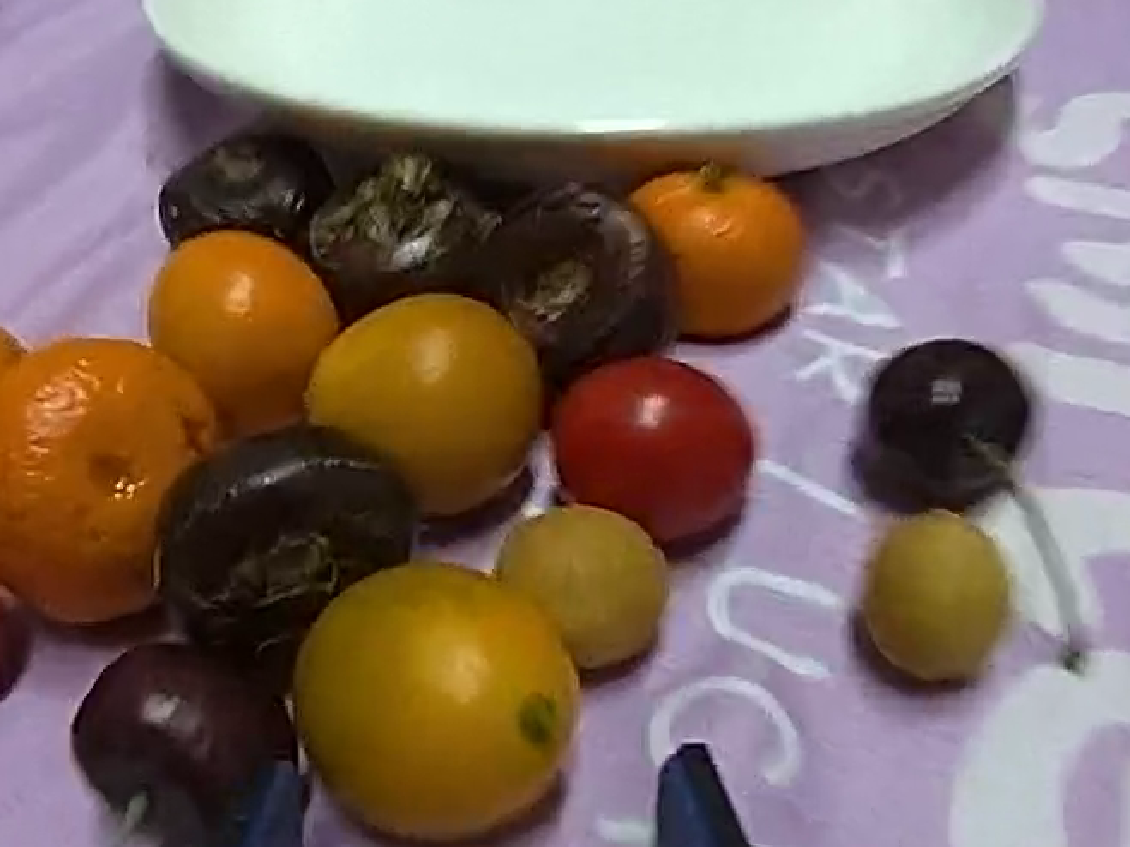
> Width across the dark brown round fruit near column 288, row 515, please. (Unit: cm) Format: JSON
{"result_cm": 3.6}
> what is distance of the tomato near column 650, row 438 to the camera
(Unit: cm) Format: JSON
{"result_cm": 16.0}
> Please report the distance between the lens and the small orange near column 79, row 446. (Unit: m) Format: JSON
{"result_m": 0.151}
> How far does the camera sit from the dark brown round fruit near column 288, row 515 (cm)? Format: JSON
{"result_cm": 13.9}
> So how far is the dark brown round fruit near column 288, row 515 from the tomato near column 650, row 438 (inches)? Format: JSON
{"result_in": 2.2}
